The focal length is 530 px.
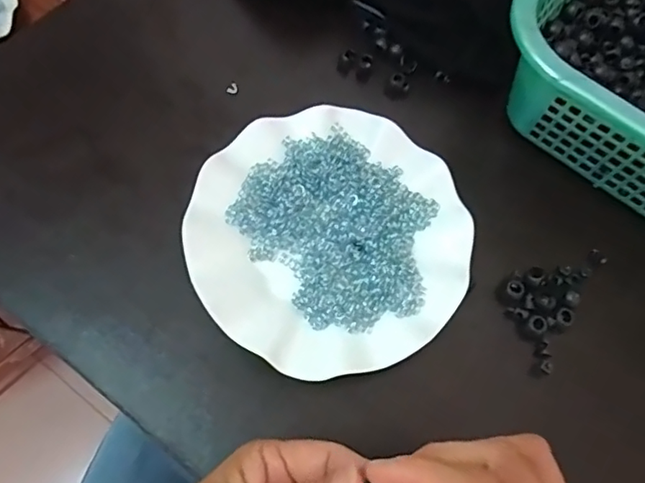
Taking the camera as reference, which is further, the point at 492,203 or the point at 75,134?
the point at 492,203

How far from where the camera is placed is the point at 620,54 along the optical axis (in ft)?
1.379

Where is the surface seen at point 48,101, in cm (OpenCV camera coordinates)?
(-20.7, -10.6, 40.5)

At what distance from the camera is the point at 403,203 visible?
0.371 metres

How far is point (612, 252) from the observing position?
0.403 m

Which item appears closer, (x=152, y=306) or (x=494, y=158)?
(x=152, y=306)

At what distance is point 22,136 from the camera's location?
1.285 feet

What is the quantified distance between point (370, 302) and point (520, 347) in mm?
111

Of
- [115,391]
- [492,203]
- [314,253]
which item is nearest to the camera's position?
[115,391]

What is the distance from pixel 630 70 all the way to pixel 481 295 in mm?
227

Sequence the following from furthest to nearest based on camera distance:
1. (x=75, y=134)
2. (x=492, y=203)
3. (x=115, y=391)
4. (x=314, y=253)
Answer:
(x=492, y=203)
(x=75, y=134)
(x=314, y=253)
(x=115, y=391)

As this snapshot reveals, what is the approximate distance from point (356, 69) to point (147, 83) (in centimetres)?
16.4

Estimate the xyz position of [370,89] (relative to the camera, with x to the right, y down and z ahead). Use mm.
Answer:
(39, -125, 437)

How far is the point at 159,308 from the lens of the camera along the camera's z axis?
34.6 centimetres

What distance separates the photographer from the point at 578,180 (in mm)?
409

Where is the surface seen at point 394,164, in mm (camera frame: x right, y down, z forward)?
(52, -56, 384)

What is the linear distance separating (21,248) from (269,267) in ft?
0.536

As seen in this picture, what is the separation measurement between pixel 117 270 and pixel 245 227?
0.091 meters

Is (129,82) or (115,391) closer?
(115,391)

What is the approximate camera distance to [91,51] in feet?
1.359

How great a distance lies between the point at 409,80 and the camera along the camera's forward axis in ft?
1.427

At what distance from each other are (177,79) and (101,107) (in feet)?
0.199

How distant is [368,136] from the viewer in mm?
388
